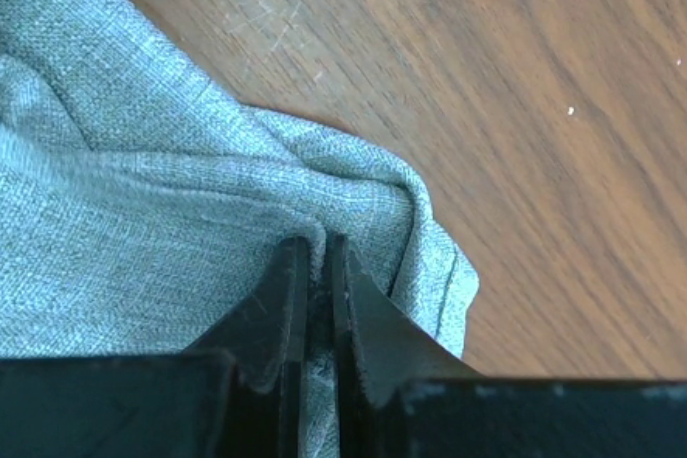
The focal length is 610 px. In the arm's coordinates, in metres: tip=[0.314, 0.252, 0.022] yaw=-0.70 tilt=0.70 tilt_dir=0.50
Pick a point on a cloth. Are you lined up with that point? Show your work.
Cloth: pixel (44, 187)
Going straight down, the gripper lands at: (309, 239)
Offset right in the image ≈ -0.061 m
Offset up in the image ≈ 0.022 m
Image right, in the arm's axes = (cos(yaw), sin(yaw)) = (cos(-0.70), sin(-0.70)) = (0.765, -0.644)
Image up, in the arm's axes = (-sin(yaw), cos(yaw)) = (0.644, 0.765)
Move = offset right × image right + offset up × image up = -0.061 × (0.765, -0.644) + 0.022 × (0.644, 0.765) = (-0.032, 0.056) m
New position = tip + move = (0.314, 0.252) + (-0.032, 0.056) = (0.282, 0.308) m
Distance to move = √((-0.032)² + 0.056²) = 0.064 m
Lined up (within 0.02 m)? 0.064 ≥ 0.02, so no
